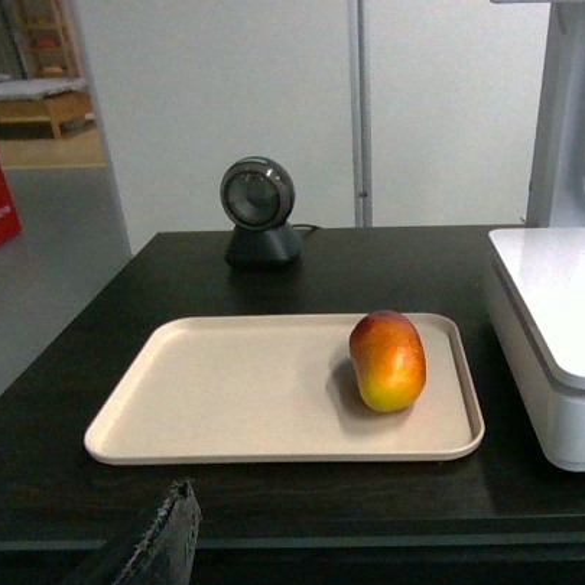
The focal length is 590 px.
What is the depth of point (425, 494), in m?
0.397
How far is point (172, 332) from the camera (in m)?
0.590
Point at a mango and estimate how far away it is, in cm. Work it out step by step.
Pixel: (386, 361)
Edges: (354, 369), (425, 354)
Apparent size = √((425 − 354)² + (369 − 354)²) = 73 px
Real size ≈ 5.7 cm
Distance = focal length × real size / apparent size = 590 × 5.7 / 73 = 46.1 cm
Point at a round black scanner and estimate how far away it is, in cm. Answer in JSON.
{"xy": [259, 210], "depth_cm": 72.7}
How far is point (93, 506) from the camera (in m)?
0.395
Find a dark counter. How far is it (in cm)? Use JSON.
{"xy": [117, 497], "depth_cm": 40.1}
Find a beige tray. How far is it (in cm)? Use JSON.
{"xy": [220, 392], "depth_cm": 50.3}
